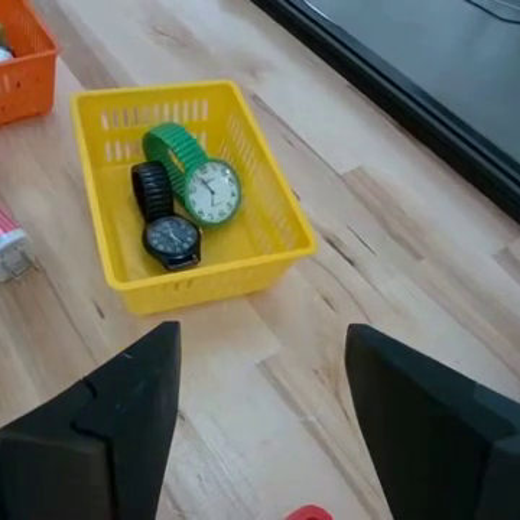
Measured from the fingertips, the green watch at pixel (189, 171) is 20.8 centimeters away.
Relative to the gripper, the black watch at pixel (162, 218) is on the left.
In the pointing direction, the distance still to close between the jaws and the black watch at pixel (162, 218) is 19.7 centimeters.
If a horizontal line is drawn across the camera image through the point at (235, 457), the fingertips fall above it.
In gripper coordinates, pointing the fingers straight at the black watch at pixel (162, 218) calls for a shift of 4.8 centimeters left and 2.4 centimeters down.
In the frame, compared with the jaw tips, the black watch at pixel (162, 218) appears higher.
